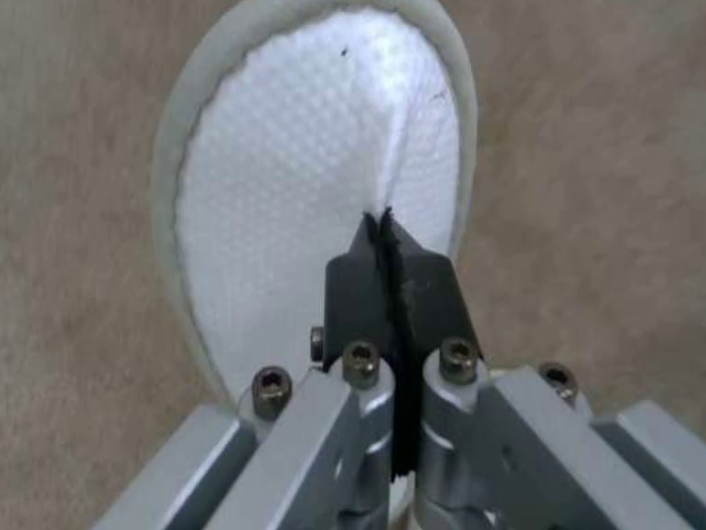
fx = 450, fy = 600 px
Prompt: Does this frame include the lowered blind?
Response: No.

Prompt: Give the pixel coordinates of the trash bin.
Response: This photo doesn't show any trash bin.

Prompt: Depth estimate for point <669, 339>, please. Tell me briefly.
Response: The depth is 379 millimetres.

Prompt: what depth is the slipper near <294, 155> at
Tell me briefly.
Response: Around 138 millimetres.

